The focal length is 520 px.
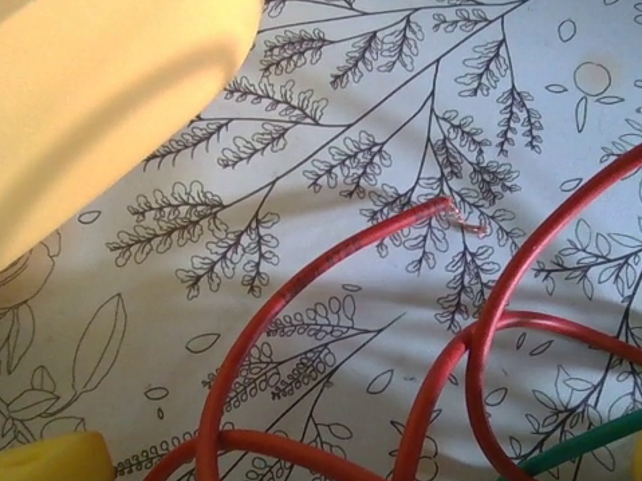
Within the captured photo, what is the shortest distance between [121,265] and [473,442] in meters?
0.081

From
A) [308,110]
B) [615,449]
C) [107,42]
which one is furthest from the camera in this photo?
[308,110]

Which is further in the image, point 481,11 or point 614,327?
point 481,11

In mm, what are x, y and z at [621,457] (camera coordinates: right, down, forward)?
(60, 44, 98)

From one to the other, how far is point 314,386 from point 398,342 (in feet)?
0.063

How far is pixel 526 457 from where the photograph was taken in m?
0.099

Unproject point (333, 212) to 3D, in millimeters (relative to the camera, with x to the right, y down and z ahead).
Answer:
(3, -6, 114)

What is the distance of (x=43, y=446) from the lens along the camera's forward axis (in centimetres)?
8.7

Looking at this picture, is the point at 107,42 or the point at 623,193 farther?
the point at 623,193

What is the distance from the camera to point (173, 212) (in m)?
0.115

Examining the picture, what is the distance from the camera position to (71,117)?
81 mm

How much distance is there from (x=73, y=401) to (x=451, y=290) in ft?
0.260

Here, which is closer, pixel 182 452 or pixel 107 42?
pixel 107 42

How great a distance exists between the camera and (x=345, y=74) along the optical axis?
4.82 inches

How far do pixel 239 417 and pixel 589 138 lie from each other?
98mm

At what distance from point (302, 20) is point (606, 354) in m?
0.102

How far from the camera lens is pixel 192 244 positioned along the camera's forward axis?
0.113 m

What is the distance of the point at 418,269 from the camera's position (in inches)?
4.31

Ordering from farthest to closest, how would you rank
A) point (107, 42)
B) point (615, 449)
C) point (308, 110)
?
point (308, 110) → point (615, 449) → point (107, 42)

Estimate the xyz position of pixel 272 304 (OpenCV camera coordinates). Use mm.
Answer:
(-10, 13, 106)

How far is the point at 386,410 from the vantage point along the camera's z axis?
10.2 centimetres

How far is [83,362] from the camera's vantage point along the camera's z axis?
0.107m

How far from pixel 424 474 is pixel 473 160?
0.068m
